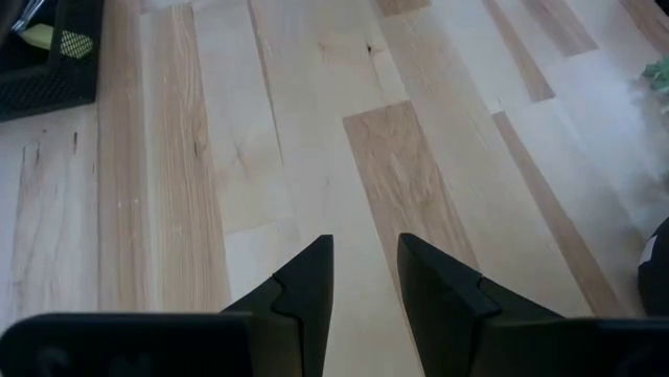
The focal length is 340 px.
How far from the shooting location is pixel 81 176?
0.730ft

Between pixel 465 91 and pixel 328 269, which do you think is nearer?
pixel 328 269

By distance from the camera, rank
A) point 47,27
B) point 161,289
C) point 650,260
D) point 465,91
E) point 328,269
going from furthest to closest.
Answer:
point 47,27 > point 465,91 > point 161,289 > point 650,260 > point 328,269

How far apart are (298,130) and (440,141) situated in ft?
0.30

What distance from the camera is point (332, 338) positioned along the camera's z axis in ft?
0.57

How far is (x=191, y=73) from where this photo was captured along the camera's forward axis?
0.25 metres

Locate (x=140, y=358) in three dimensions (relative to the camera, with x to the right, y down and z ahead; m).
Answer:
(-0.021, 0.018, 0.035)

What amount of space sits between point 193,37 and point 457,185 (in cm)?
22.3

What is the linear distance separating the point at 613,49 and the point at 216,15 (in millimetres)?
286

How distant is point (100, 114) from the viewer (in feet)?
0.79

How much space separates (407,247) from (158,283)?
16.0 centimetres

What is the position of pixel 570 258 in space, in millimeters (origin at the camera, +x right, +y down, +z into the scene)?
(124, 35, 178)

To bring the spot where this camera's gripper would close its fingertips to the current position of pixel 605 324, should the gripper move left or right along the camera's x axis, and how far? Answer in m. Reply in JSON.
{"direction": "right", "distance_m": 0.018}

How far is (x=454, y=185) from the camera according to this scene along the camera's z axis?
0.649 feet

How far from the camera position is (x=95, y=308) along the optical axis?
0.624 ft

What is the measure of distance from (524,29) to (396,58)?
0.301 ft

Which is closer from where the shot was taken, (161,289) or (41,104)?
(161,289)

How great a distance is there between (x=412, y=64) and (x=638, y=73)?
0.14 metres

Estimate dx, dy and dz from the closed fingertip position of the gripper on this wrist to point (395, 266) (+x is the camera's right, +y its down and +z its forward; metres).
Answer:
(0.022, 0.021, 0.074)

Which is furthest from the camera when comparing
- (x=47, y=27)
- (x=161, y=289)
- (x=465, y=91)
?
(x=47, y=27)

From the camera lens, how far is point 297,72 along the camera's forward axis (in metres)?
0.24

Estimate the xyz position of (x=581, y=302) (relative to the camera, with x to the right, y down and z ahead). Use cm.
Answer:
(12.4, 5.6, 16.9)

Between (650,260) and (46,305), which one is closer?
(650,260)

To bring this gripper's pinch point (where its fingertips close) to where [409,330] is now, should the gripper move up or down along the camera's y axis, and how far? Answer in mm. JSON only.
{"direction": "down", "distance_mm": 51}

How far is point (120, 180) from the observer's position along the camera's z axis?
219mm

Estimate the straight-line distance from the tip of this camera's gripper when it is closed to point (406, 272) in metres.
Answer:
0.02

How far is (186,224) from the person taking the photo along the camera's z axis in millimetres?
204
